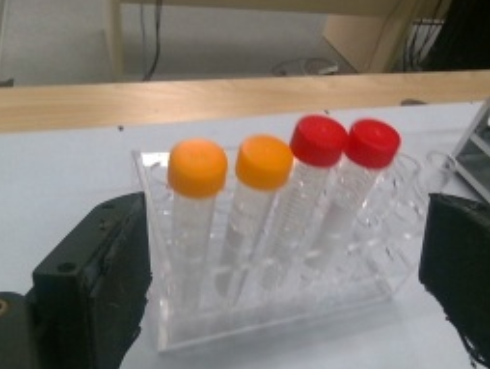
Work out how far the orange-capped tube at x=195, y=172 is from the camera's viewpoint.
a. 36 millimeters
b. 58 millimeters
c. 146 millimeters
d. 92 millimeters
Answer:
c. 146 millimeters
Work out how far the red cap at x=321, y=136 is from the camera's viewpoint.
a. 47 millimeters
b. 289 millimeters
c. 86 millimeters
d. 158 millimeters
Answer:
d. 158 millimeters
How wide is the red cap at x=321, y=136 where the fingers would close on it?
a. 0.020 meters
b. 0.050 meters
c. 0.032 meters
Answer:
a. 0.020 meters
